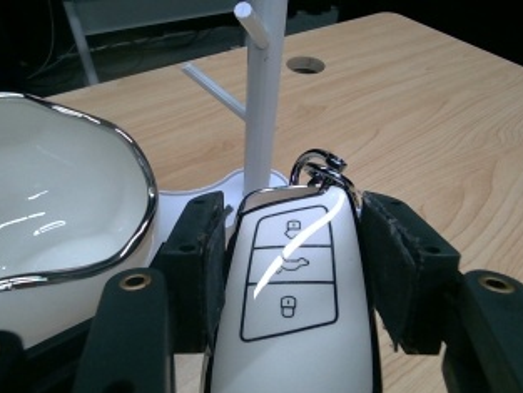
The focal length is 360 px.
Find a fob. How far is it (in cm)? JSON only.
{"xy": [294, 348], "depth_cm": 7.8}
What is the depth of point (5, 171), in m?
0.215
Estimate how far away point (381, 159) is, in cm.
33.9
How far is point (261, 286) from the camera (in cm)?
8.9
